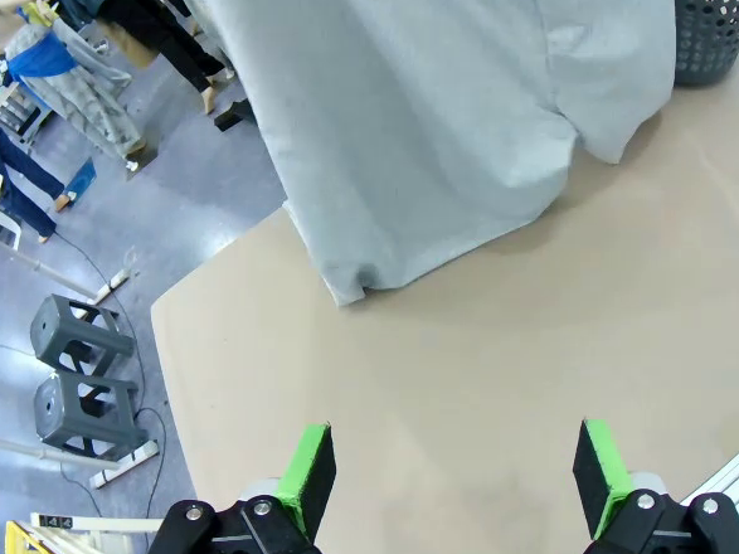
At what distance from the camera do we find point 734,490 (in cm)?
30.1

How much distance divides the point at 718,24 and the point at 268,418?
713 millimetres

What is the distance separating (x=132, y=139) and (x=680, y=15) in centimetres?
246.9

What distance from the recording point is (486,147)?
40.1cm

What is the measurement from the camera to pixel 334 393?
0.49m

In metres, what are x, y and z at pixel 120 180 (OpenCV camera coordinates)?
(-1.364, -0.524, 2.200)

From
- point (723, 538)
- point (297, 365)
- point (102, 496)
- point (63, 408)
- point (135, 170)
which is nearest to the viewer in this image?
point (723, 538)

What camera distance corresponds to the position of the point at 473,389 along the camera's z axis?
0.44 m

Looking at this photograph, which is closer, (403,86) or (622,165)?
(403,86)

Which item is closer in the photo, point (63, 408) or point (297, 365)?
point (297, 365)

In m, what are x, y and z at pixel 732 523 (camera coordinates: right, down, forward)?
(0.075, 0.052, 0.062)

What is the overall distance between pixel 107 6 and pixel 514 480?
2130 millimetres

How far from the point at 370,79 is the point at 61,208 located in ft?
9.28

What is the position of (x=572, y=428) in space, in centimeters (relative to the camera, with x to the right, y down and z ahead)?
(19.3, 14.5, 39.0)

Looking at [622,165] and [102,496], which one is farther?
[102,496]

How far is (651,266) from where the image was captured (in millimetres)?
415

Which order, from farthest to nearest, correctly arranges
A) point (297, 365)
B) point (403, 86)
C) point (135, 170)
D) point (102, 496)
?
1. point (135, 170)
2. point (102, 496)
3. point (297, 365)
4. point (403, 86)

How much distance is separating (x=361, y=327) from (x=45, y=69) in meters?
2.13

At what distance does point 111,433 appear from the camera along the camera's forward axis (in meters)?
1.23

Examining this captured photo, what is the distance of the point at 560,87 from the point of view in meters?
0.37

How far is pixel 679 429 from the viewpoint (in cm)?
34.8

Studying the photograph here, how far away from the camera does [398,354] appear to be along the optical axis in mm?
485

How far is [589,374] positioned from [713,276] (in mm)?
176
